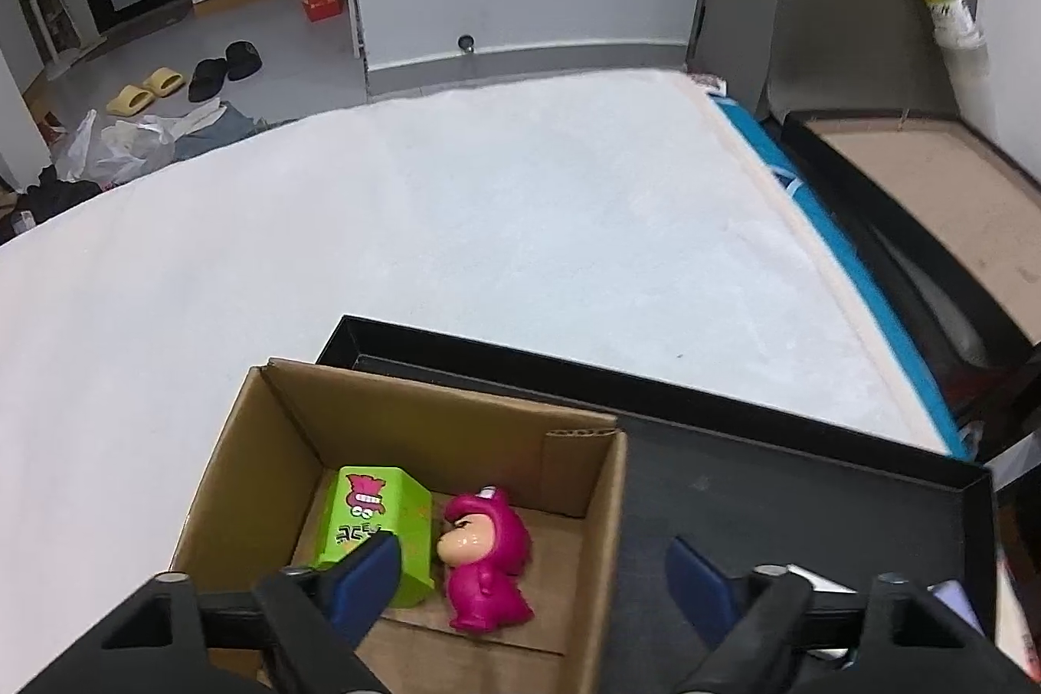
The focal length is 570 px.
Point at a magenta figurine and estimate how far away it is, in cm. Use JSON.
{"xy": [486, 566], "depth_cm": 23.4}
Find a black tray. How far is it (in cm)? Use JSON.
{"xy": [785, 459], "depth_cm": 30.1}
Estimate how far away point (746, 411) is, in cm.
28.9
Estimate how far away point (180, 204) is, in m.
0.424
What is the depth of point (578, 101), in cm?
48.4
